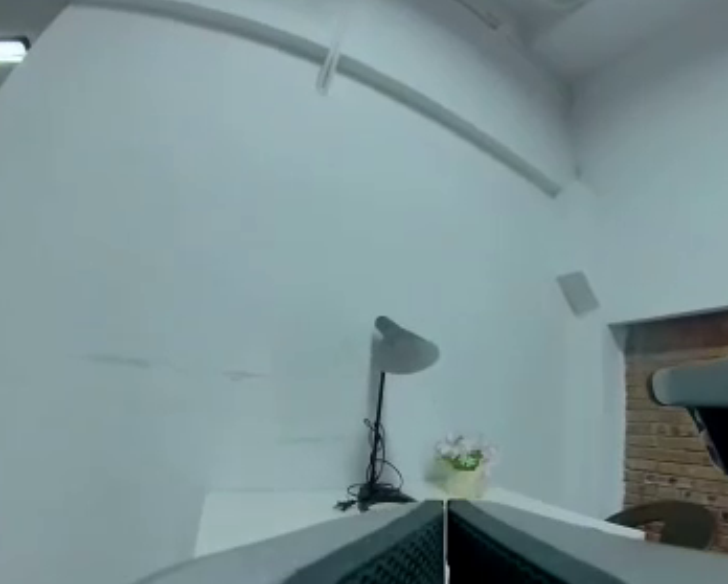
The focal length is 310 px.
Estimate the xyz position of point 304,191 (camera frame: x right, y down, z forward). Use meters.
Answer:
(-0.180, -0.297, 0.958)

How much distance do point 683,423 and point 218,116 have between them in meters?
2.10

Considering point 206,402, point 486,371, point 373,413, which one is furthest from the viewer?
point 486,371

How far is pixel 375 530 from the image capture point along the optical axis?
7.1 centimetres

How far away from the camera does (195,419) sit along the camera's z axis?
0.69 m

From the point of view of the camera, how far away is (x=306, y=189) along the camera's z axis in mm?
964

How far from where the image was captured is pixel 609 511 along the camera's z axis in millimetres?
949

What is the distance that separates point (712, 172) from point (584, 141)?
839 mm

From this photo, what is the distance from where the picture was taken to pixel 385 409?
34.42 inches

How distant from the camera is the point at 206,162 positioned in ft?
2.84

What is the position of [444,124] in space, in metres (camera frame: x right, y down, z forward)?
(0.317, -0.738, 1.296)

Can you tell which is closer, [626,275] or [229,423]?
[229,423]

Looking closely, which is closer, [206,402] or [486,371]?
[206,402]

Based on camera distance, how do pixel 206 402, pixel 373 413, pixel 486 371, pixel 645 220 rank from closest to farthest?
pixel 206 402
pixel 373 413
pixel 486 371
pixel 645 220

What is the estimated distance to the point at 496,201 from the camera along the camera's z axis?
4.286 ft

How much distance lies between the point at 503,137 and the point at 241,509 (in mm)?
1699

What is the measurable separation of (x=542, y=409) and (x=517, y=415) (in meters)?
0.17

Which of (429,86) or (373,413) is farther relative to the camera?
(429,86)

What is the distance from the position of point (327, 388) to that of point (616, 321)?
1.32 meters

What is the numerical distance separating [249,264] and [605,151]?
1927mm

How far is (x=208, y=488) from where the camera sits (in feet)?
2.14

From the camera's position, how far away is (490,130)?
4.381ft

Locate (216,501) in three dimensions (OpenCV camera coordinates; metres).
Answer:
(-0.349, 0.439, 0.600)
